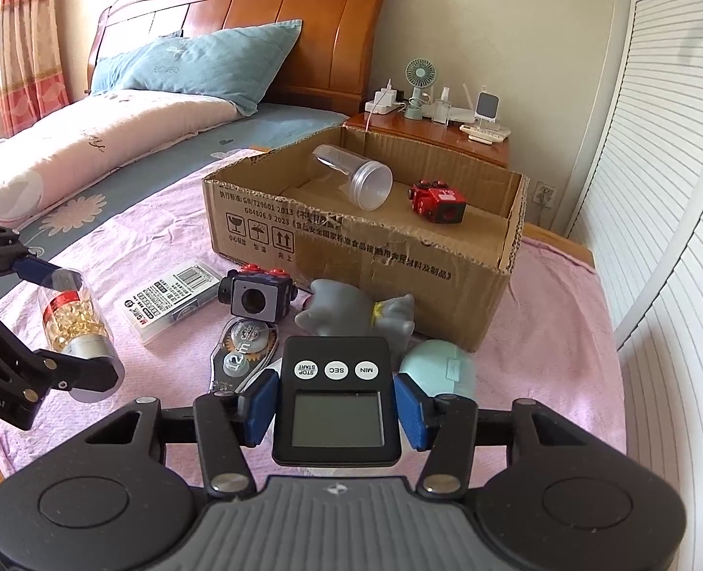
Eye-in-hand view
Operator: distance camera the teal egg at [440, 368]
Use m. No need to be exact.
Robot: Relative to the camera, the teal egg at [440, 368] sits at a depth of 0.22 m.
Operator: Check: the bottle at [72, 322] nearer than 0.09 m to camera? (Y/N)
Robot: N
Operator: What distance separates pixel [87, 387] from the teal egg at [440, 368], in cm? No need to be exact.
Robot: Pixel [87, 387] and the teal egg at [440, 368] sit about 21 cm from each other.
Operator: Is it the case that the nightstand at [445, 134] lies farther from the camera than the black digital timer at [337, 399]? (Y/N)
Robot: Y
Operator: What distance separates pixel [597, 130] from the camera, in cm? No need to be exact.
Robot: Relative to the camera, pixel [597, 130] sits at a depth of 96 cm.
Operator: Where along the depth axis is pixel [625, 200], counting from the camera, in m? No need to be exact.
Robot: Seen from the camera, pixel [625, 200] lies at a depth of 0.72 m.
